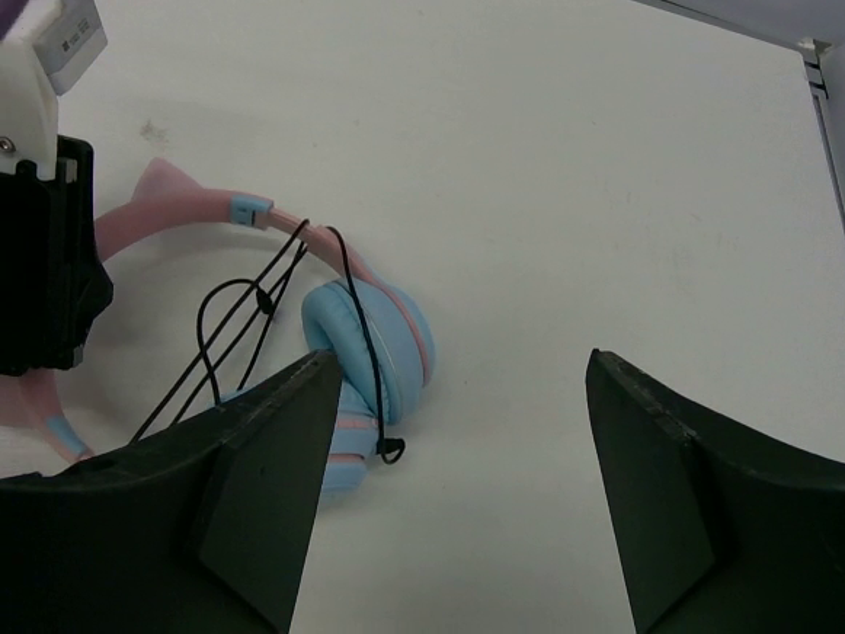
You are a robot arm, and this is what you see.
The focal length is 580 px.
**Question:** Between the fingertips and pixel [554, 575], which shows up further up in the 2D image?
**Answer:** The fingertips are further up in the 2D image.

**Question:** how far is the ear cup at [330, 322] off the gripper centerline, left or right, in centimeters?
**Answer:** For the ear cup at [330, 322]: 7.1 cm to the left.

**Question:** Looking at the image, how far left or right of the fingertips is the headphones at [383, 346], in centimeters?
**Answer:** 4.2 cm to the left, roughly.

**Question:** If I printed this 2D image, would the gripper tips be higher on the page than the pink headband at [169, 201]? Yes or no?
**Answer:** No.

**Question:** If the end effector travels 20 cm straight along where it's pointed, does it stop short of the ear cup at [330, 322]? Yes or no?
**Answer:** no

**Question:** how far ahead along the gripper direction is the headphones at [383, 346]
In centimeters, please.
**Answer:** Estimated 9.3 cm.

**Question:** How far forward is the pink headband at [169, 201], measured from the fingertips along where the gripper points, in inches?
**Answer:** Something like 6.5 in.

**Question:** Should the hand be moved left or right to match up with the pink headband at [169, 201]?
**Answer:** Pretty sure it's left.

